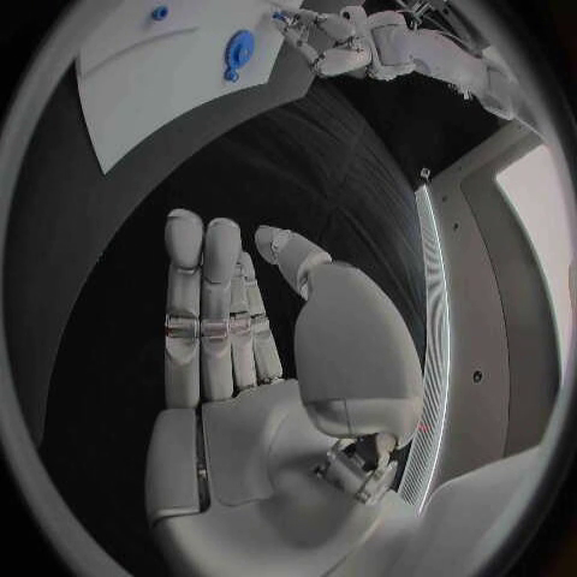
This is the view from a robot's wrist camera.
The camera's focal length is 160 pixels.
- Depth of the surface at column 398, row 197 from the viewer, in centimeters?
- About 157 centimeters.
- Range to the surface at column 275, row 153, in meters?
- About 0.77 meters.
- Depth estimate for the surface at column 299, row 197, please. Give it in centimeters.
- About 79 centimeters.
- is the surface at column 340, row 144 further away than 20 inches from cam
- Yes.
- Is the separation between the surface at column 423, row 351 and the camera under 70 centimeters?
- No.
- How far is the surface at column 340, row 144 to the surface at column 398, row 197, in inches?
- About 40 inches.
